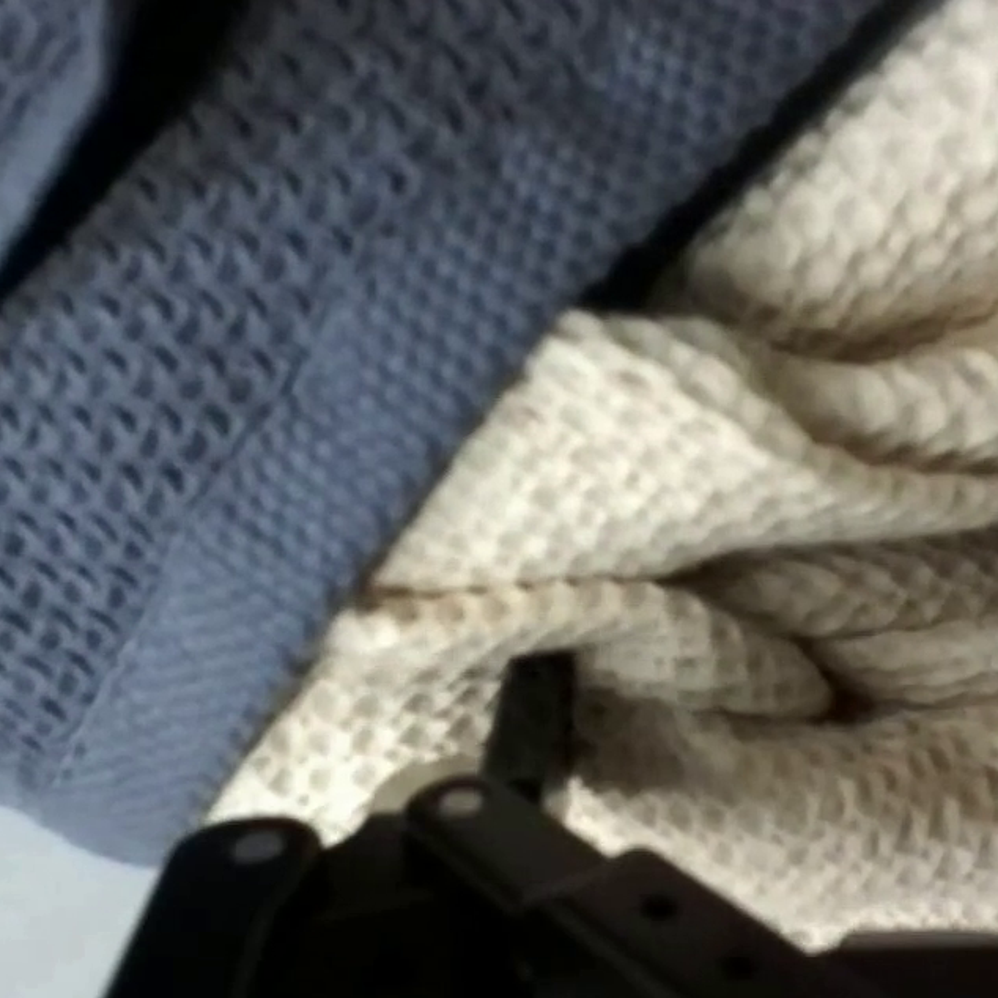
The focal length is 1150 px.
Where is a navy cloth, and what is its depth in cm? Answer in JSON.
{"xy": [81, 537], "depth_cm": 12.8}
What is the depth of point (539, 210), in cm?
11.1
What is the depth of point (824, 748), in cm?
14.0
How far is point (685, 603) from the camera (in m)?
0.132
